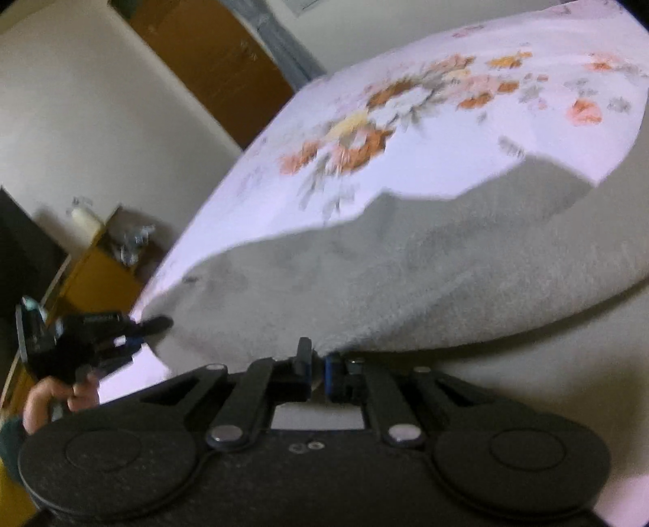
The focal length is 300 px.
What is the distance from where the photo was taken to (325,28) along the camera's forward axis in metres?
1.416

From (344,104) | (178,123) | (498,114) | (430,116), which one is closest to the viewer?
(498,114)

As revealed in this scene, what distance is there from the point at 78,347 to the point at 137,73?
2592 mm

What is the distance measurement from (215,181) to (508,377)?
2.641 meters

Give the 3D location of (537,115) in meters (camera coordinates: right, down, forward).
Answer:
(0.279, -0.204, 0.268)

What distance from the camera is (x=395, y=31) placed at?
4.261 ft

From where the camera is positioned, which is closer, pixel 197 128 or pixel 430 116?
pixel 430 116

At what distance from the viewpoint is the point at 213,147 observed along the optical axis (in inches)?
93.82

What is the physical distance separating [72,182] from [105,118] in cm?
56.3

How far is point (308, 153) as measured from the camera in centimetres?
58.2

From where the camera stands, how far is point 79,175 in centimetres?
145.9

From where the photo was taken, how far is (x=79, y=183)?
1.464 m

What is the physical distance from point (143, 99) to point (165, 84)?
27.9cm

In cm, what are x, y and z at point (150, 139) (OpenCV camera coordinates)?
(-131.4, -105.9, 189.7)

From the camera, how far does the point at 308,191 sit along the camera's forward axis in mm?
475

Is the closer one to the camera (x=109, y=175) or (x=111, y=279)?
(x=111, y=279)

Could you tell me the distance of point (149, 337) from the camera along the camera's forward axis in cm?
29.3

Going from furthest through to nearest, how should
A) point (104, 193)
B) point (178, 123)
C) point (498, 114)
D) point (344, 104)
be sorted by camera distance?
point (178, 123)
point (104, 193)
point (344, 104)
point (498, 114)

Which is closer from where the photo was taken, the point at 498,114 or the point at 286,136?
the point at 498,114

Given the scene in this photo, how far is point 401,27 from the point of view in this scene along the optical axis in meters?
1.269

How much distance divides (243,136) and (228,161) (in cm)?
29.2

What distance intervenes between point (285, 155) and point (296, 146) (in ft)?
0.109

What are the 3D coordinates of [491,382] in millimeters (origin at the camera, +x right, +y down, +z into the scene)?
(97, 61, 142)
